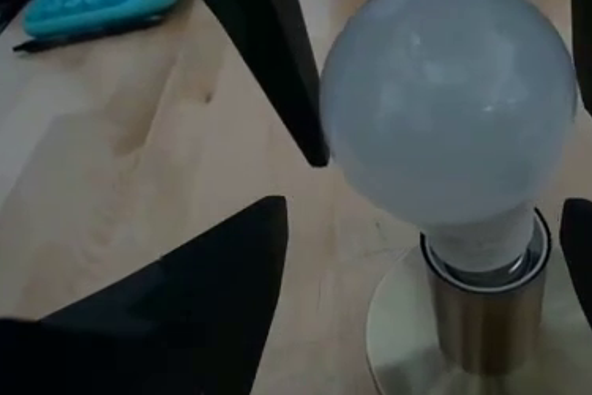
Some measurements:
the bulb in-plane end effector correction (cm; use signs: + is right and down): 1, -3
